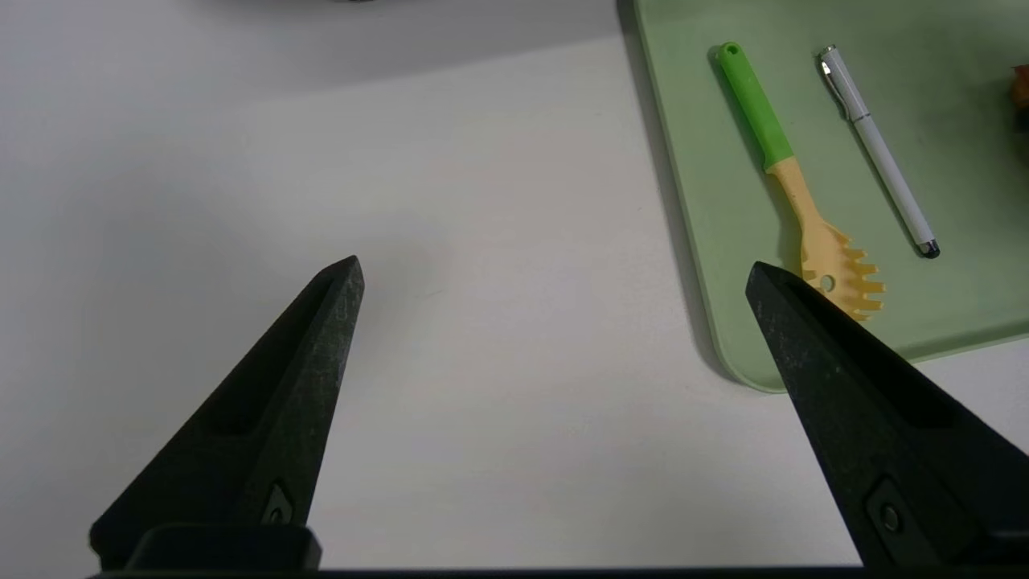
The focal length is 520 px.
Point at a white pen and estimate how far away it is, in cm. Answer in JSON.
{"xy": [876, 152], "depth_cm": 30.1}
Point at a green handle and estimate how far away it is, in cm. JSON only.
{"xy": [759, 112], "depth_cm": 29.4}
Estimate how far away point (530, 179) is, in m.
0.299
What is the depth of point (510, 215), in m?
0.297
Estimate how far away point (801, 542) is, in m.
0.287
